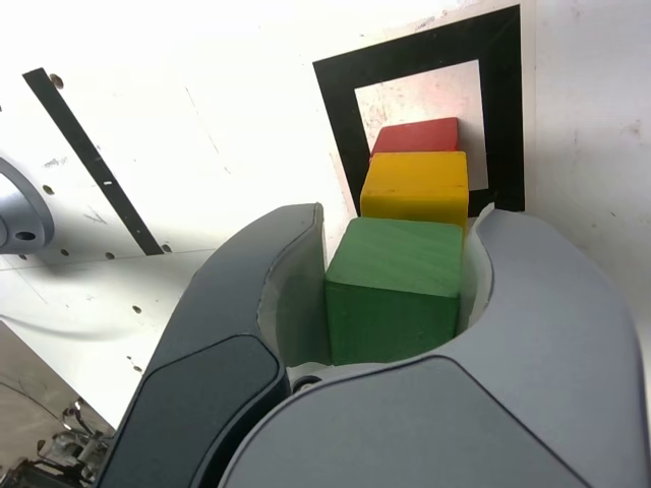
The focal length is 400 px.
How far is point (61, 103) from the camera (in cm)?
26.0
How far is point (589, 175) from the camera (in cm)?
20.6
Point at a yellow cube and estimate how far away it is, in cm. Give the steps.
Pixel: (439, 197)
Edges: (366, 177), (468, 191)
Size in pixels = sqrt((468 - 366)^2 + (191 - 177)^2) = 103 px
True size ≈ 3.9 cm
Distance = focal length * true size / size in pixels = 400 * 3.9 / 103 = 15.1 cm
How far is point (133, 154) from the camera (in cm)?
27.1
